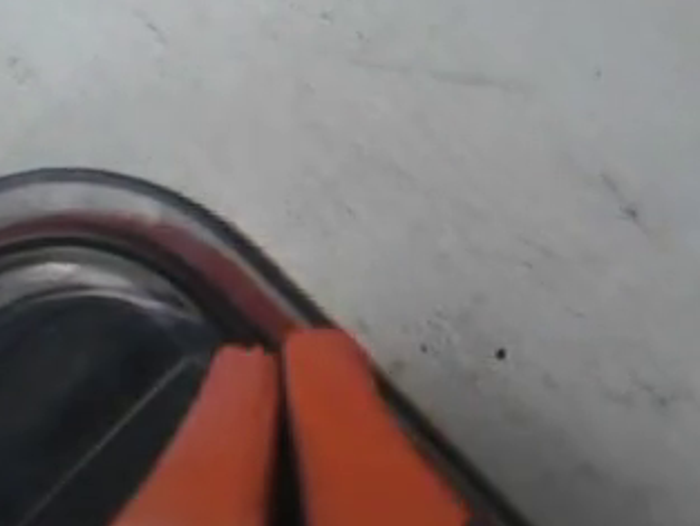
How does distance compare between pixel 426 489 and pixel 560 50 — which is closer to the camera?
pixel 426 489

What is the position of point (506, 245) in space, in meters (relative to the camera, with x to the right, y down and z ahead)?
(0.029, -0.004, 0.208)

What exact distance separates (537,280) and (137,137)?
8.6 cm

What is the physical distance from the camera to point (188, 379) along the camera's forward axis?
0.208 meters

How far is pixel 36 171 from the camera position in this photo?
0.231 meters

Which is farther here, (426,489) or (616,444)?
(616,444)

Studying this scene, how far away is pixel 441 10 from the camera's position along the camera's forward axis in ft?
0.684

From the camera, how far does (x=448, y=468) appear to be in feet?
0.688

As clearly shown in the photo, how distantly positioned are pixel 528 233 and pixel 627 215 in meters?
0.018

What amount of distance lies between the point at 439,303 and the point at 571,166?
35 millimetres

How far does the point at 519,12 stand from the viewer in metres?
0.205

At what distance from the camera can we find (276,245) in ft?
0.721

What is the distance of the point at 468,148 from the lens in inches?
8.22

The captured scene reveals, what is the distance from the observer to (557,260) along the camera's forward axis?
20.6 cm

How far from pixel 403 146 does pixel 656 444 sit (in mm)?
69

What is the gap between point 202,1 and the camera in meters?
0.222

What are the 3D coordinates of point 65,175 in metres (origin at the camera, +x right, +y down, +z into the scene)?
(-0.060, -0.018, 0.230)

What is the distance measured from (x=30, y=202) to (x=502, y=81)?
0.095 m

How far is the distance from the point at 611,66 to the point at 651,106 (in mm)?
10

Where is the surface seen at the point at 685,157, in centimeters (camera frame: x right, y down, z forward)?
(5.9, -1.9, 19.9)
